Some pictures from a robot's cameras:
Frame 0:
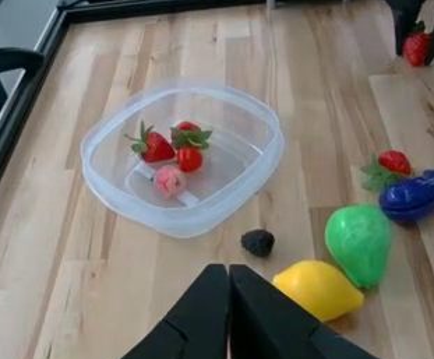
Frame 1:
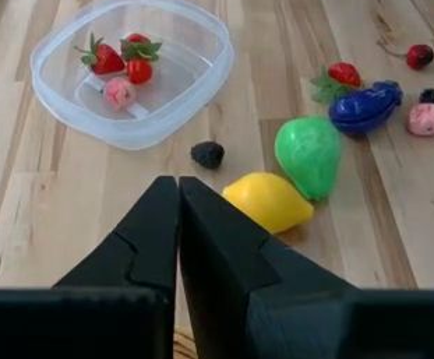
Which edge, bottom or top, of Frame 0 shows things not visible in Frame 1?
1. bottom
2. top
2
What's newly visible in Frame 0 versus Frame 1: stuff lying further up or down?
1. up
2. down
1
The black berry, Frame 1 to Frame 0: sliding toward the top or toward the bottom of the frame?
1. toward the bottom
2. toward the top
1
